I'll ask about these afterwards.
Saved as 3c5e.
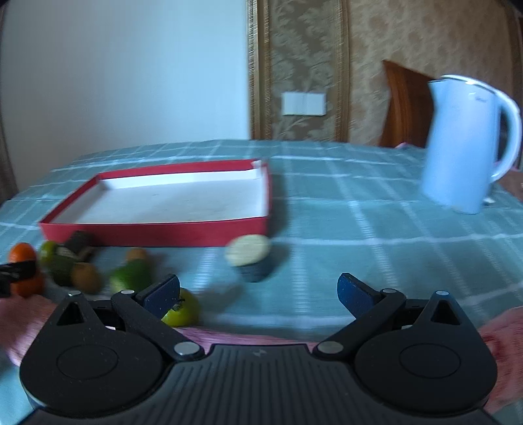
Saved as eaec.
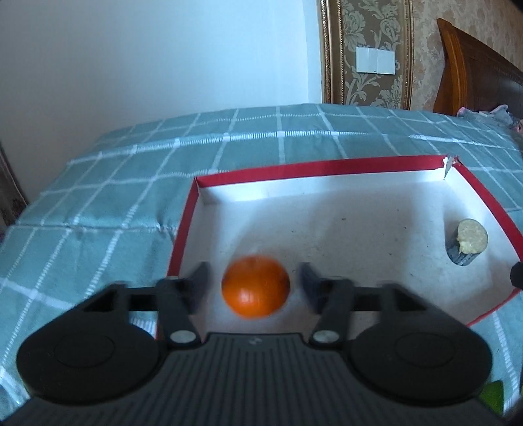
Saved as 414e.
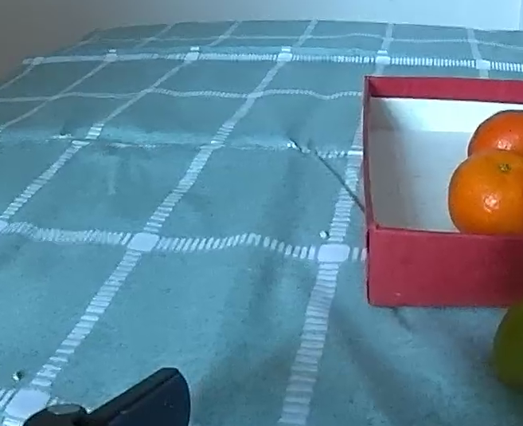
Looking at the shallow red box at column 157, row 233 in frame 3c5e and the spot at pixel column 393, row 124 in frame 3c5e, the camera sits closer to the shallow red box at column 157, row 233 in frame 3c5e.
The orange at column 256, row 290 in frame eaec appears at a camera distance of 13.3 cm.
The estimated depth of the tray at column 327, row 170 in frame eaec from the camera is 24.2 cm.
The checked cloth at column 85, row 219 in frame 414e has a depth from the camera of 28.9 cm.
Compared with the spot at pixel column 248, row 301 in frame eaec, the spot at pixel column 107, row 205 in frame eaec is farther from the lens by 14.7 cm.
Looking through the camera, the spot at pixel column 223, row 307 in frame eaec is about 16.2 cm away.
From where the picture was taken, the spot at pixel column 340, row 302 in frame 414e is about 21.8 cm away.
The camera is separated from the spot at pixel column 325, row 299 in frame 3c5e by 19.0 cm.
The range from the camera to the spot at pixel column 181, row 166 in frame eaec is 33.6 cm.
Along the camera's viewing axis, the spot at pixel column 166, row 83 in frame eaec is 64.3 cm out.
